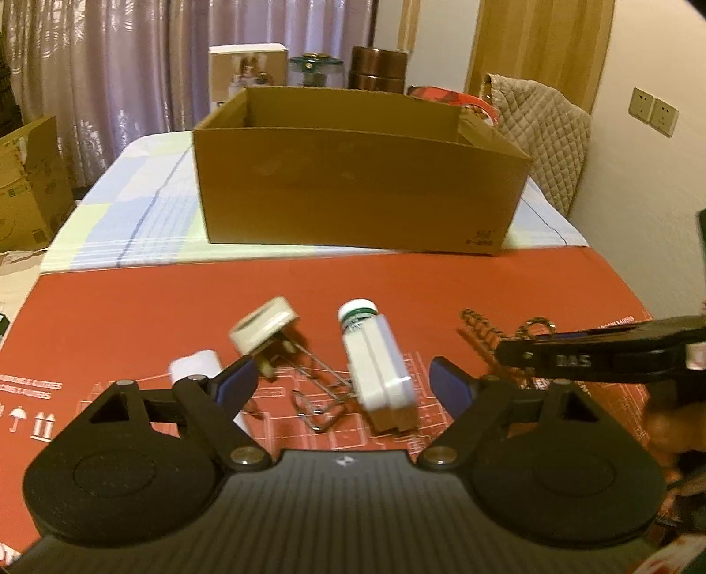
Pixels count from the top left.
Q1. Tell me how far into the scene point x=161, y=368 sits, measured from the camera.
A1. Close to 8.6 in.

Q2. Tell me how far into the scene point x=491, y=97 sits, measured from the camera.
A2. Close to 24.3 in.

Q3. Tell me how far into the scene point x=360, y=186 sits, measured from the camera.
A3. Close to 11.7 in.

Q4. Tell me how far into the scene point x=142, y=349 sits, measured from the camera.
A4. Close to 9.0 in.

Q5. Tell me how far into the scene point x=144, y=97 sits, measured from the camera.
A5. Close to 43.8 in.

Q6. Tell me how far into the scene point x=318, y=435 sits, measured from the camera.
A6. Close to 7.8 in.

